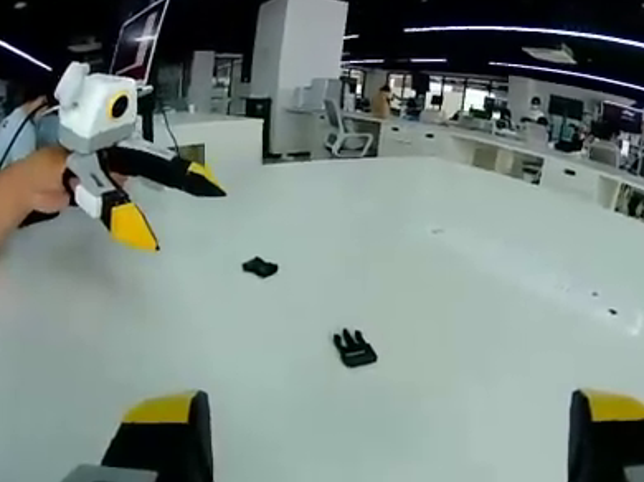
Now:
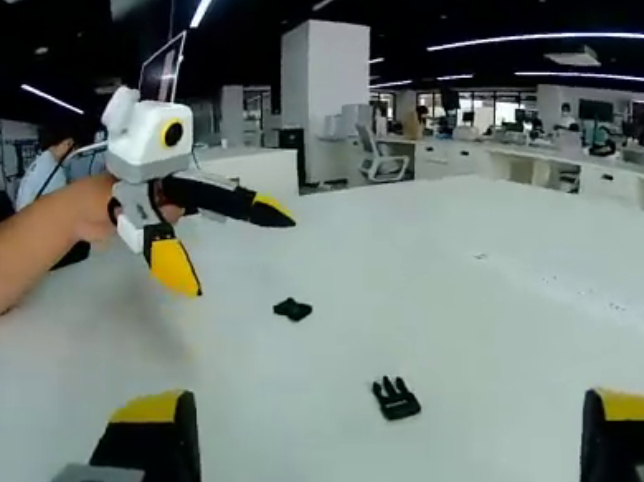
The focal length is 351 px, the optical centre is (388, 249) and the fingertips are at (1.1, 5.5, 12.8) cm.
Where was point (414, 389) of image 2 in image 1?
[371, 341]
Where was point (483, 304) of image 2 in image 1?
[438, 275]
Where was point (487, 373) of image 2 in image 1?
[440, 335]
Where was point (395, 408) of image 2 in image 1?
[354, 357]
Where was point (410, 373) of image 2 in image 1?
[367, 328]
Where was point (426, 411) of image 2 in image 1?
[382, 361]
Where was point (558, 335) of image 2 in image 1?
[510, 310]
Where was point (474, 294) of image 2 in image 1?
[430, 265]
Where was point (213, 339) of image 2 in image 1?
[179, 293]
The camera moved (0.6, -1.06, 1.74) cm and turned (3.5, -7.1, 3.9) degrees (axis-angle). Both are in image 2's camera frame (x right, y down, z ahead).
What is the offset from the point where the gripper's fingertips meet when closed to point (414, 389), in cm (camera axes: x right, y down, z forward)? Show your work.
In image 1: (371, 341)
Lens distortion: too large to triangulate
Depth by eye ≈ 21.1 cm
Right of the camera ≈ 1.7 cm
Down from the camera ≈ 9.0 cm
Offset = (right, down, depth) - fingertips = (1.7, 9.0, 21.1) - (1.1, 5.5, 12.8) = (0.6, 3.5, 8.3) cm
Between the fingers? no
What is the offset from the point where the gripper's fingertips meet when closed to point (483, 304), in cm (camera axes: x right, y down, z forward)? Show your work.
In image 1: (438, 275)
Lens distortion: too large to triangulate
Depth by eye ≈ 32.7 cm
Right of the camera ≈ 9.1 cm
Down from the camera ≈ 5.3 cm
Offset = (right, down, depth) - fingertips = (9.1, 5.3, 32.7) - (1.1, 5.5, 12.8) = (8.0, -0.2, 19.9) cm
Between the fingers? no
